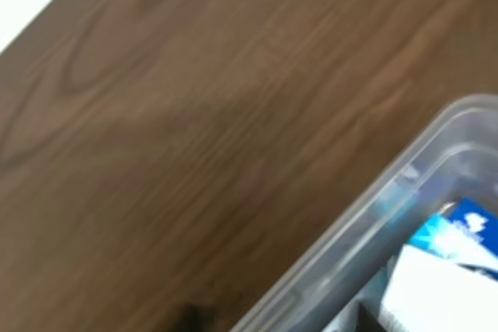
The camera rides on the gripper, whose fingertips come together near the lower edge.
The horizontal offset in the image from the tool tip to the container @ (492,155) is 122 mm to the right.
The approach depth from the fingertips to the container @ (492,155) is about 161 mm.
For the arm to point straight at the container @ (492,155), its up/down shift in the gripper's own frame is 41 mm down.
